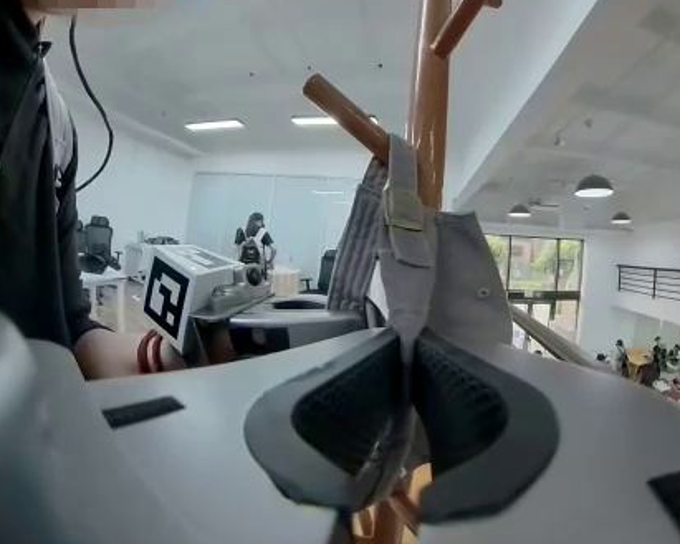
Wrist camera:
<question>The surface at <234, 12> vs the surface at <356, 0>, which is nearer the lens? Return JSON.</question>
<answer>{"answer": "surface at <356, 0>"}</answer>
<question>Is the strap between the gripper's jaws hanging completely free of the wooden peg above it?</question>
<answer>No, the strap is looped over the wooden peg.</answer>
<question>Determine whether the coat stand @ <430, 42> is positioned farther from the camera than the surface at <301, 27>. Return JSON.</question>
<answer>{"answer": false}</answer>
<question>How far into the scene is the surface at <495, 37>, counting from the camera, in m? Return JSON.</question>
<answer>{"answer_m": 1.44}</answer>
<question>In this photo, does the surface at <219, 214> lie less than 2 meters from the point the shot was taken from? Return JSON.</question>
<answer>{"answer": false}</answer>
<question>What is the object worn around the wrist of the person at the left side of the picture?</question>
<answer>A bracelet</answer>
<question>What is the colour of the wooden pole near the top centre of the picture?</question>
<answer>Orange-brown</answer>
